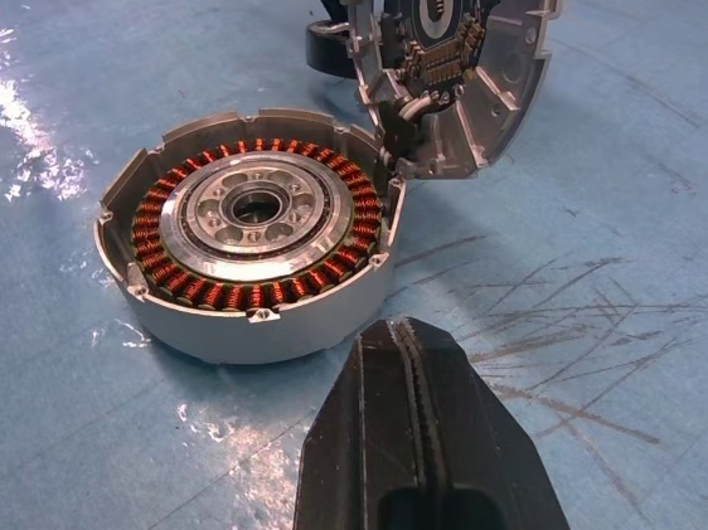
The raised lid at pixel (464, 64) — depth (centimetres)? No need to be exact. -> 13 centimetres
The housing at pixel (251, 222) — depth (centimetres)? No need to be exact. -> 17 centimetres
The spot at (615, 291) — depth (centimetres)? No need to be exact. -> 17 centimetres
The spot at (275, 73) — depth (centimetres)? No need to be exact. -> 26 centimetres
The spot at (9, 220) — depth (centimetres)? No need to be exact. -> 19 centimetres
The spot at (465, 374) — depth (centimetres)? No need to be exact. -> 8 centimetres
